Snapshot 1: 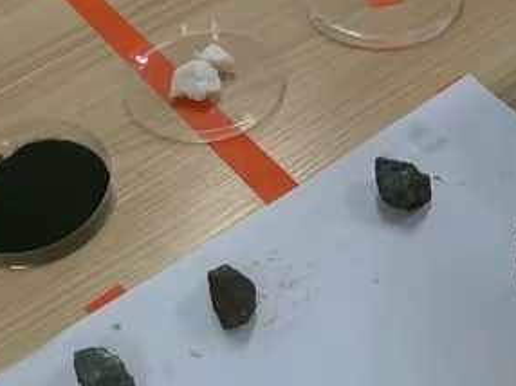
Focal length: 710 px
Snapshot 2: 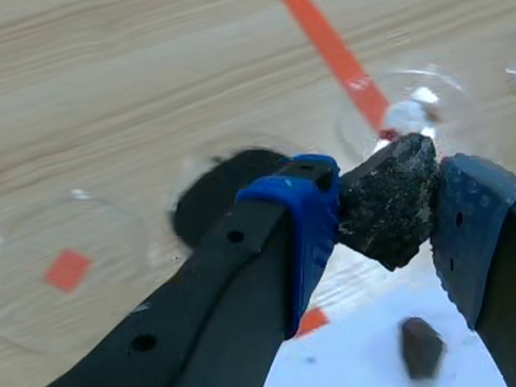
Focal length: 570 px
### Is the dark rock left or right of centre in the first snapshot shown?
Left

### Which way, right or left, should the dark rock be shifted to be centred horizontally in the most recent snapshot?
Left

